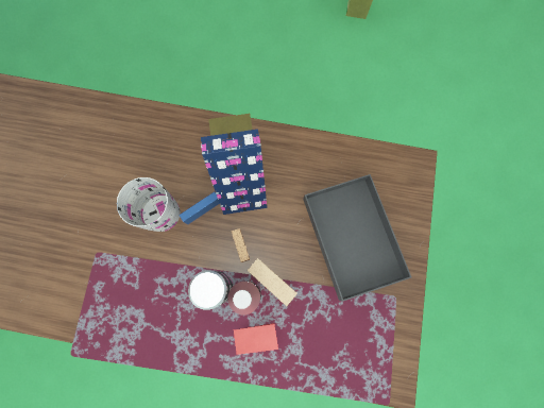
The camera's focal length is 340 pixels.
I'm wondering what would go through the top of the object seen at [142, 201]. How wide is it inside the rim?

0.09m.

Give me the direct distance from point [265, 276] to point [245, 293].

0.10m.

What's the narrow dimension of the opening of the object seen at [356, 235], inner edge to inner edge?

0.14m.

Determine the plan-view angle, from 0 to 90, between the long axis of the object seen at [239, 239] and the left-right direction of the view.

72 degrees.

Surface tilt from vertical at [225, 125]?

90 degrees.

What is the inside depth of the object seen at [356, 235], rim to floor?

0.03m.

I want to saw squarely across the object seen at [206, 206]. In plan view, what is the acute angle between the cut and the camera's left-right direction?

52 degrees.

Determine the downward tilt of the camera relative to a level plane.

78 degrees.

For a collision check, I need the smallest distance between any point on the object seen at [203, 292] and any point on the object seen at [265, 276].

0.04m.

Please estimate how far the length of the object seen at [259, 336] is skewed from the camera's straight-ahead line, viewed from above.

78 degrees.

